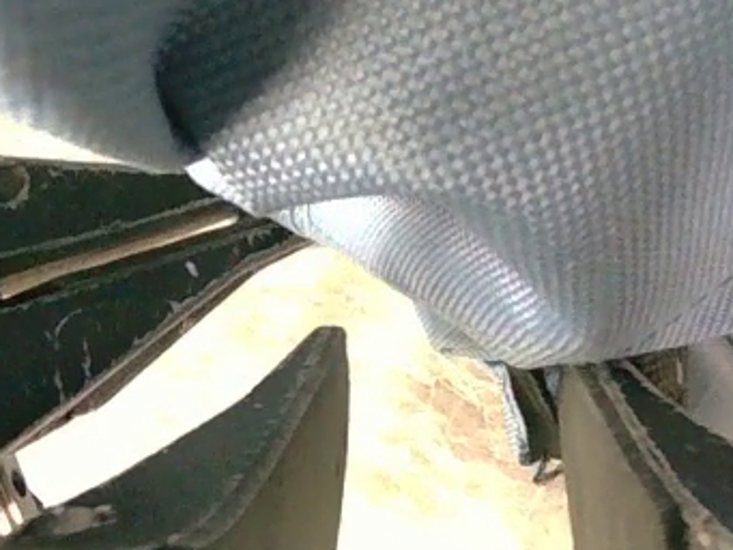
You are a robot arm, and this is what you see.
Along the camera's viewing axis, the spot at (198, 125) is 0.107 meters out.
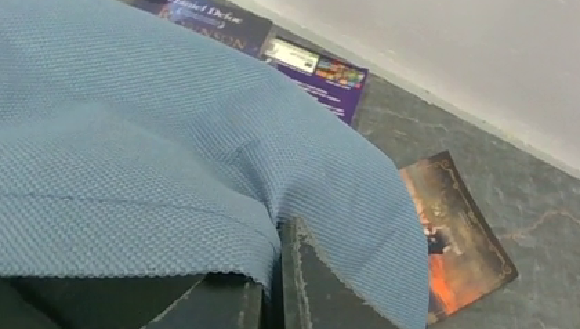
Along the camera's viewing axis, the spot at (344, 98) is 0.639 meters out.
